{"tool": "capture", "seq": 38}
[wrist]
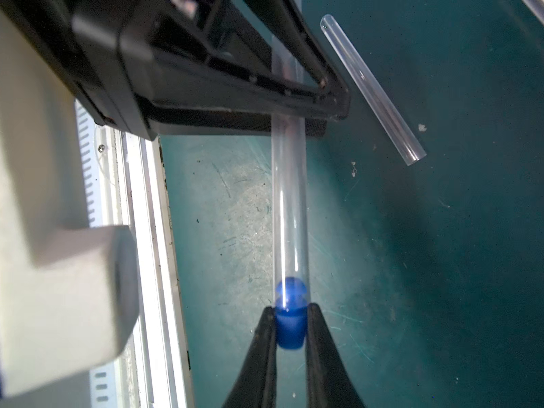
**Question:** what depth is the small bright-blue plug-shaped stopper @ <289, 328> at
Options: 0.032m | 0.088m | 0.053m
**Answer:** 0.088m

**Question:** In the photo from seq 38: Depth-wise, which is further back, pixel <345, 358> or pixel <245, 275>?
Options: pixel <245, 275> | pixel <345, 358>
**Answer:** pixel <245, 275>

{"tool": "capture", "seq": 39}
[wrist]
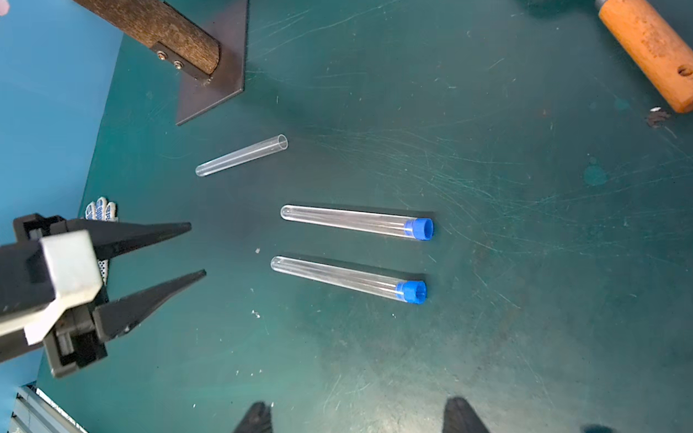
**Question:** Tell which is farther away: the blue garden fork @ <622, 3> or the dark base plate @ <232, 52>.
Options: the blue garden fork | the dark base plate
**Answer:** the dark base plate

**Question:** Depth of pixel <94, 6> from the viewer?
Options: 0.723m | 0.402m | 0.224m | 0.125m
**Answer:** 0.402m

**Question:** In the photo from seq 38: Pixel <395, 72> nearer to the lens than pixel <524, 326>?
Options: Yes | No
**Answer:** No

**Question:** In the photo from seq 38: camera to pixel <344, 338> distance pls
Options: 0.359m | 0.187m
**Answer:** 0.187m

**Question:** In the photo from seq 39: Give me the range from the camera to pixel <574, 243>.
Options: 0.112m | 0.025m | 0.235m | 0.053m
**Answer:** 0.235m

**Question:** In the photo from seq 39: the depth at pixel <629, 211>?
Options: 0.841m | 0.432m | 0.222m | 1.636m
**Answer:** 0.222m

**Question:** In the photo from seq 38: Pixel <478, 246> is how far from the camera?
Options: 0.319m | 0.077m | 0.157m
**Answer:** 0.157m

